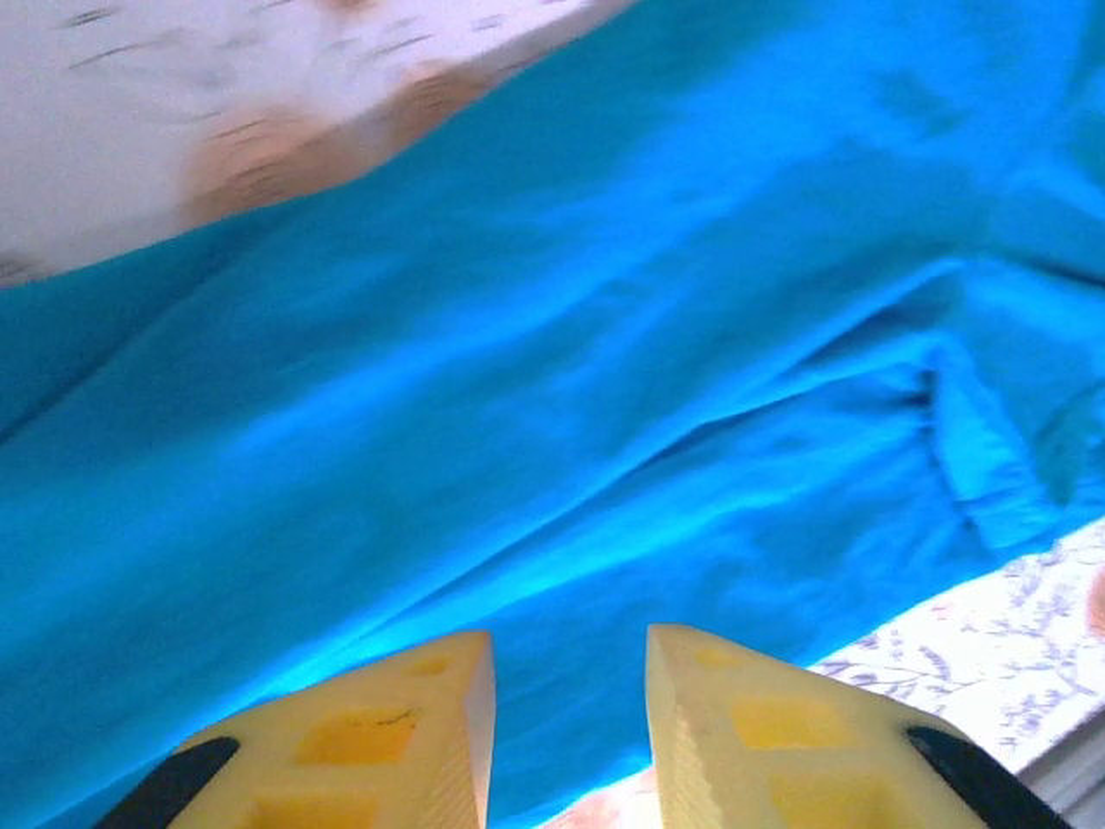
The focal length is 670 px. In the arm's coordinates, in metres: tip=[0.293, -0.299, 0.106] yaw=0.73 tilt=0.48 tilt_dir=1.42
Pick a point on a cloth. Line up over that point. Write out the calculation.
Cloth: pixel (715, 335)
Spot straight below the gripper: (462, 528)
Error right in the image ~ 0.066 m
Error up in the image ~ 0.041 m
Image right, in the arm's axes = (cos(yaw), sin(yaw)) = (cos(0.73), sin(0.73)) = (0.745, 0.667)
Image up, in the arm's axes = (-sin(yaw), cos(yaw)) = (-0.667, 0.745)
Move = error right * image right + error up * image up = 0.066 * (0.745, 0.667) + 0.041 * (-0.667, 0.745) = (0.022, 0.075) m
Target = tip + move = (0.293, -0.299) + (0.022, 0.075) = (0.315, -0.224) m
Length of the move = sqrt(0.022**2 + 0.075**2) = 0.078 m
Lined up already (within 0.02 m)? 0.078 >= 0.02, so no
